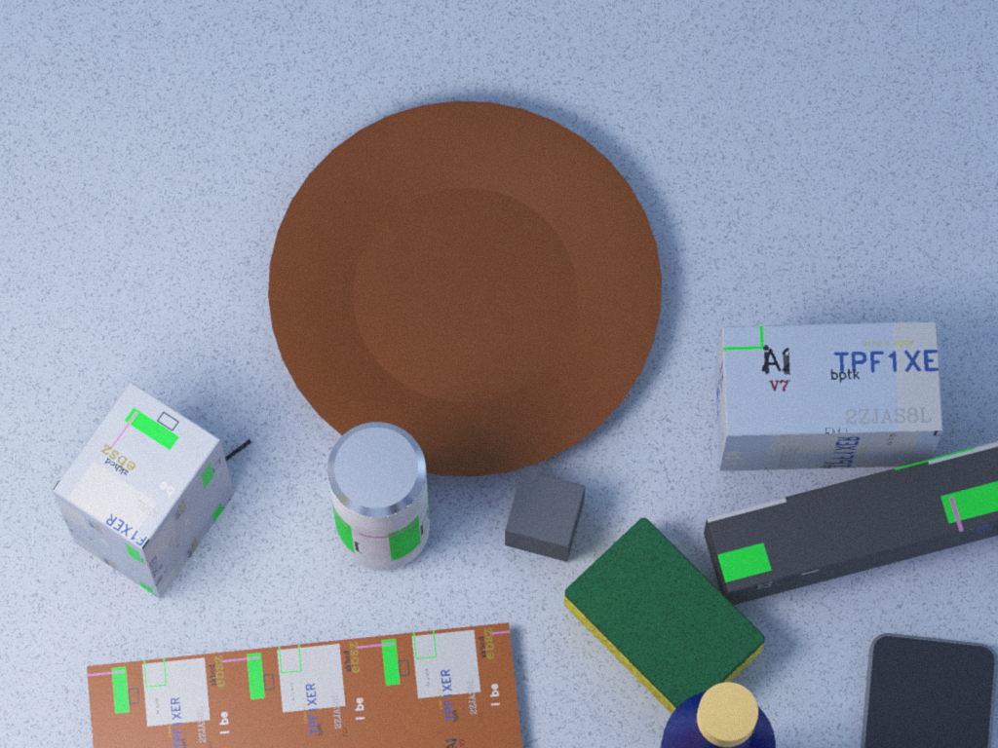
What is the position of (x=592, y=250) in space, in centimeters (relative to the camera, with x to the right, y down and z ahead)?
(5.4, -7.1, 233.6)

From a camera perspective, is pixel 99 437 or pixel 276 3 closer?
pixel 99 437

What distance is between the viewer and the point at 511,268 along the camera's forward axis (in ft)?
7.670

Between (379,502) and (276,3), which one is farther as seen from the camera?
(276,3)

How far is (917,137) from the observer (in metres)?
2.364

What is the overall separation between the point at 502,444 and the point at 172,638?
0.217 m

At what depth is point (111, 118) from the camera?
236.7cm

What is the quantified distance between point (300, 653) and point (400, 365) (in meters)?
0.179

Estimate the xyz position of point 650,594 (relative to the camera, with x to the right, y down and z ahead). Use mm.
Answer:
(85, 123, 2257)

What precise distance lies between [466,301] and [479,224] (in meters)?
0.047

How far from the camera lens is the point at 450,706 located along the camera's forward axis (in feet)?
7.408

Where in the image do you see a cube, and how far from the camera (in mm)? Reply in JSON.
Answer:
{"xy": [545, 515], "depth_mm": 2263}

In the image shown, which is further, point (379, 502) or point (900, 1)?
point (900, 1)

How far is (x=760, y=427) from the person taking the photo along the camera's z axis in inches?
87.95

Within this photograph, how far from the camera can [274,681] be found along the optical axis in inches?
89.06

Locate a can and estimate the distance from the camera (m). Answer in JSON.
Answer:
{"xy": [379, 496], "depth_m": 2.166}

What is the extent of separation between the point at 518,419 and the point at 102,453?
25.6 centimetres

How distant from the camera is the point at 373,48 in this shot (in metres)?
2.379

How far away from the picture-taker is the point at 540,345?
2325 mm
